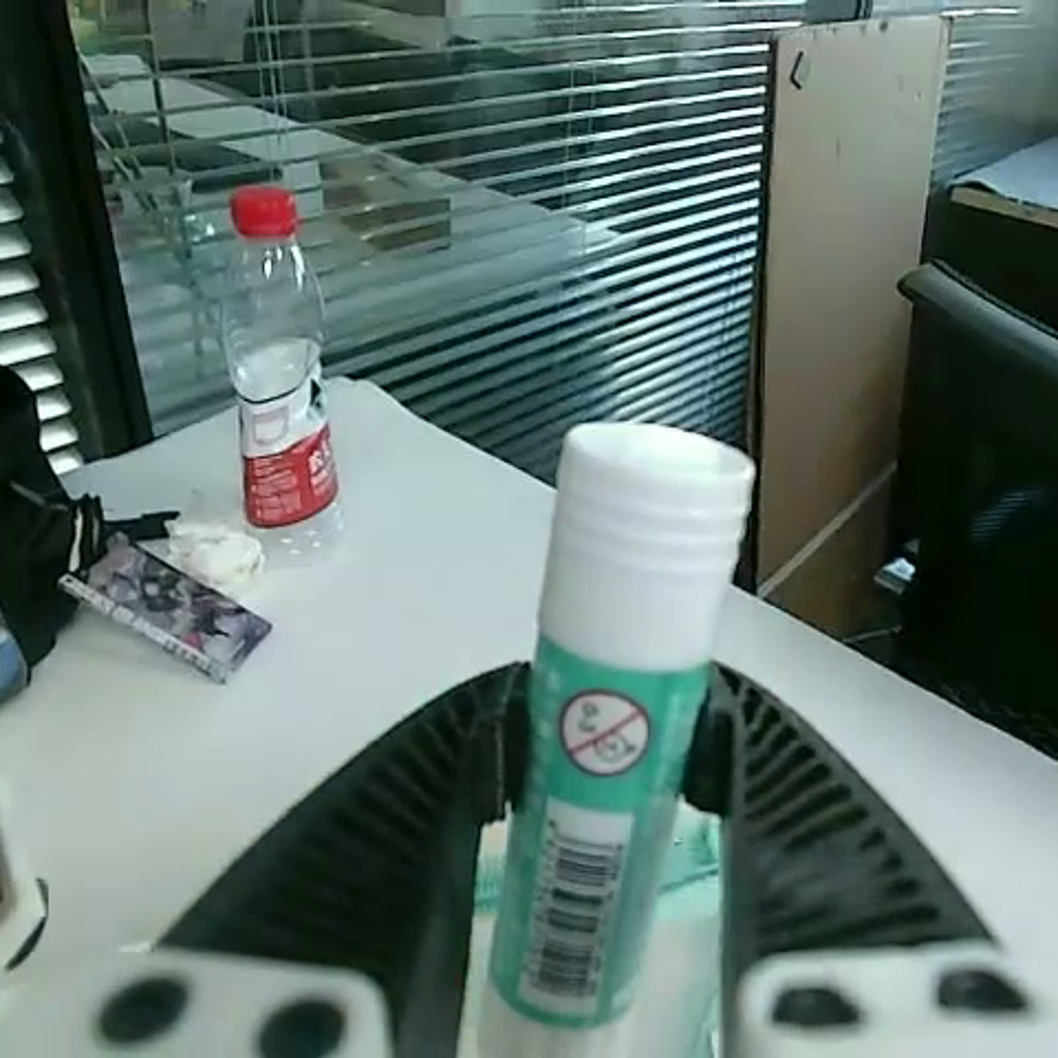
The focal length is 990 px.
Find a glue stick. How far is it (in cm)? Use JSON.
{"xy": [653, 497], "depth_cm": 11.5}
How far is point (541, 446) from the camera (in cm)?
110.8
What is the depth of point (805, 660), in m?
0.577
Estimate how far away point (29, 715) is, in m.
0.494
